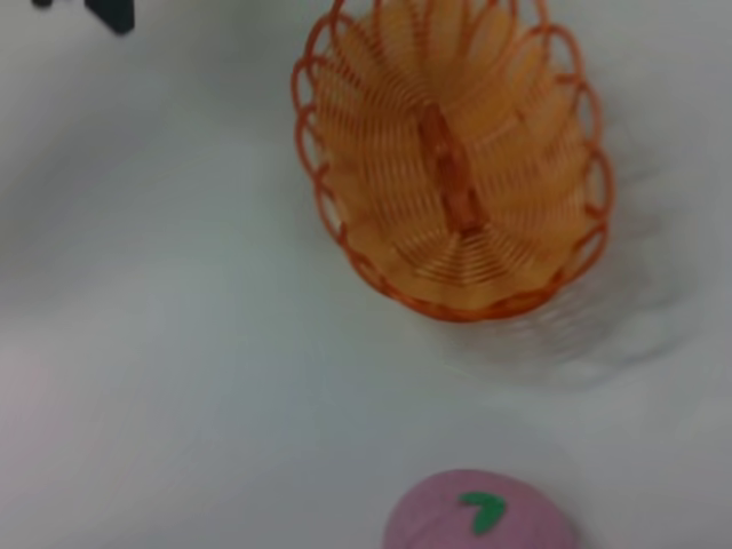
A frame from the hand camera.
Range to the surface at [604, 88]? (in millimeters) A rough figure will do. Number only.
329

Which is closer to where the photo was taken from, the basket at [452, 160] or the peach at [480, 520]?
peach

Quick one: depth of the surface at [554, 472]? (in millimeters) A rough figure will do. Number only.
264

